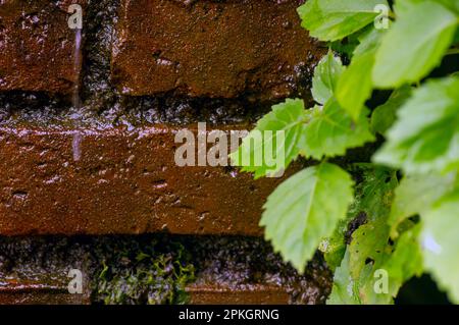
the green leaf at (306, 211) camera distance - 37.5 cm.
